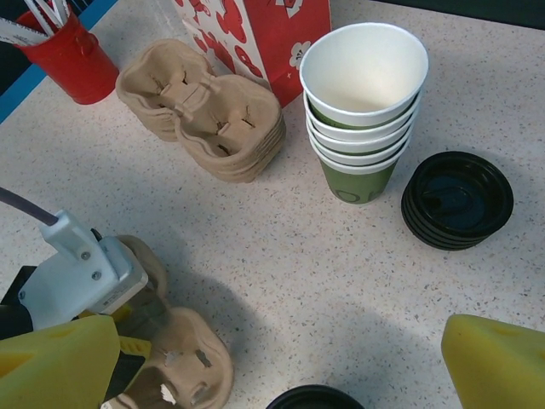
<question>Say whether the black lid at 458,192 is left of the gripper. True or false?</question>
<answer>False</answer>
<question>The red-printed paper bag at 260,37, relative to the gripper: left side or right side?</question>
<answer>Left</answer>
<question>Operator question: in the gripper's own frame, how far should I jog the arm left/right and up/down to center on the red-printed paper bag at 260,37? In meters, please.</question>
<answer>0.02 m to the left and 0.08 m up</answer>
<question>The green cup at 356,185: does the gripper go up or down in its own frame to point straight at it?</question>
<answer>Down</answer>
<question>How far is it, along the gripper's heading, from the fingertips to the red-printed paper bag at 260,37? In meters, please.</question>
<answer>Approx. 0.33 m</answer>
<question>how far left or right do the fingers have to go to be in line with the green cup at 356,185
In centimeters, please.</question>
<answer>8 cm to the right</answer>
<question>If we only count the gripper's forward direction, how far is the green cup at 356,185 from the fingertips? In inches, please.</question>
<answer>Approx. 9 in</answer>
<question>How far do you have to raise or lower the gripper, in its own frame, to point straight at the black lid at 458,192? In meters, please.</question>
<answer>0.06 m down</answer>
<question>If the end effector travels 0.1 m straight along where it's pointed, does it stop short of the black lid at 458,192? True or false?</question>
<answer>True</answer>
